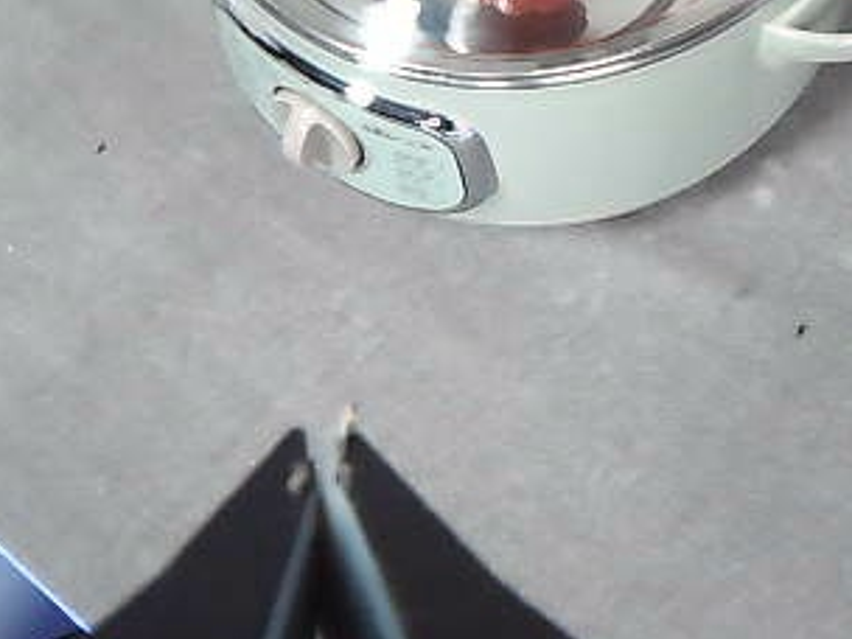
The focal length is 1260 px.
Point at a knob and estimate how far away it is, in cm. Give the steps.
Pixel: (315, 138)
Edge pixels: (275, 110), (353, 169)
Size in pixels = √((353 − 275)² + (169 − 110)²) = 98 px
Real size ≈ 3.7 cm
Distance = focal length × real size / size in pixels = 1260 × 3.7 / 98 = 47.6 cm
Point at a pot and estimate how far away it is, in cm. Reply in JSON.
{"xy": [421, 68], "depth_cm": 40.2}
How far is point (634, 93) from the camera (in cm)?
39.7
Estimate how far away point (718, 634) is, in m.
0.44
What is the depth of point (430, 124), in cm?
42.3
